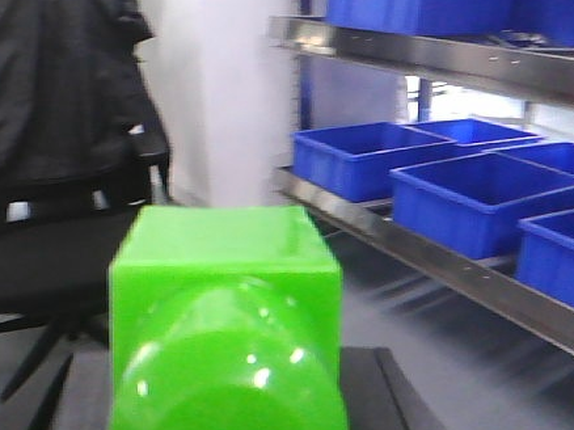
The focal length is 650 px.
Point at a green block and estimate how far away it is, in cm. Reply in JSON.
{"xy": [224, 303], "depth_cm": 8.6}
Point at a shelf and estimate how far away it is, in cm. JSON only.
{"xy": [437, 266], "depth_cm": 173.9}
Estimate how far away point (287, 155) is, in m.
2.511
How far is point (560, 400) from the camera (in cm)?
168.3
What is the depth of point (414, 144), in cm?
229.1
